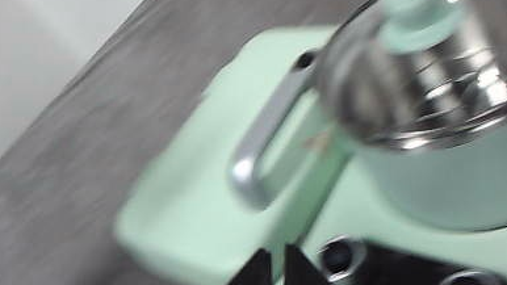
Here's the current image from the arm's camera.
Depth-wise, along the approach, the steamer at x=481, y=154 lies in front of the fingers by 18.5 centimetres.
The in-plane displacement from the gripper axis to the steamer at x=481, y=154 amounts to 11.0 centimetres to the right and 5.7 centimetres down.
